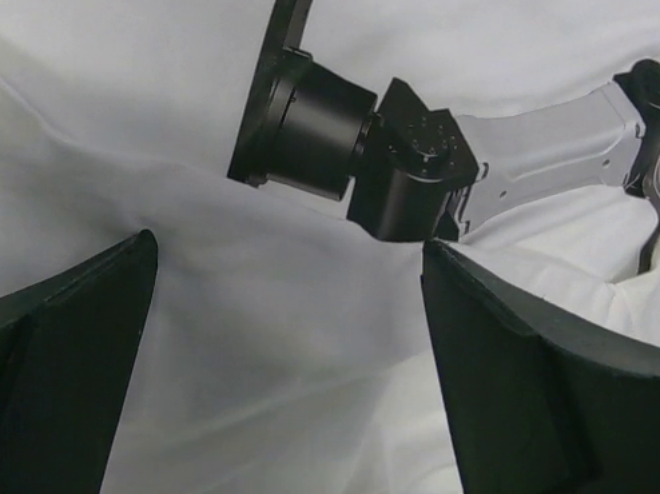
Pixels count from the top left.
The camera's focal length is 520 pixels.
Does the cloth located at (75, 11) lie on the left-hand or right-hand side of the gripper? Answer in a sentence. With the gripper as reference, the cloth located at (75, 11) sits to the left.
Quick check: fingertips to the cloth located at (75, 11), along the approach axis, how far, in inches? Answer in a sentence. Looking down the gripper's axis, the fingertips are behind the cloth located at (75, 11) by 1.6 in.
